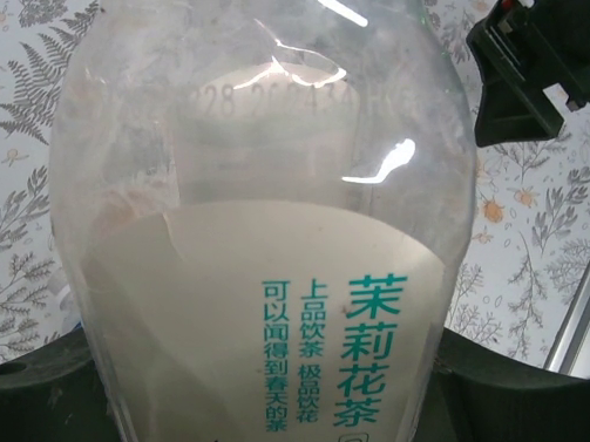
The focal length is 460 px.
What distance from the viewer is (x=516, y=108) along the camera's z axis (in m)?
0.359

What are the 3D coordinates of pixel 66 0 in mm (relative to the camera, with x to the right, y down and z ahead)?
(-224, -217, 435)

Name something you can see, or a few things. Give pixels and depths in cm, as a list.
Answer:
- green-white label (269, 296): 5.7 cm

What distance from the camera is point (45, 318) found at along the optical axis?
349mm

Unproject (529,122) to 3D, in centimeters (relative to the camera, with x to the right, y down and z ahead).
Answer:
(17.8, -7.5, 36.1)

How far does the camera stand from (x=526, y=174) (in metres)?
0.461

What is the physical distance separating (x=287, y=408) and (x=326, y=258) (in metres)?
0.026

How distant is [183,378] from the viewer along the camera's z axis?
64 mm

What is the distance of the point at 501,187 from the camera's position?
45.2 cm

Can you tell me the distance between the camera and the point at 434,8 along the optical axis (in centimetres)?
50.4

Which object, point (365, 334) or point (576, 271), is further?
point (576, 271)

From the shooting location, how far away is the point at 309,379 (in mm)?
64

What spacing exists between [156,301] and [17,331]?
35.6 cm

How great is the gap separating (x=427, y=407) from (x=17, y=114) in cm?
43.6

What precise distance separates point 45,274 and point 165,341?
35.2cm

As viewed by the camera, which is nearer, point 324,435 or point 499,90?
point 324,435

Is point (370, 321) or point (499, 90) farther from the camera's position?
point (499, 90)

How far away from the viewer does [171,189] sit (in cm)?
5.4
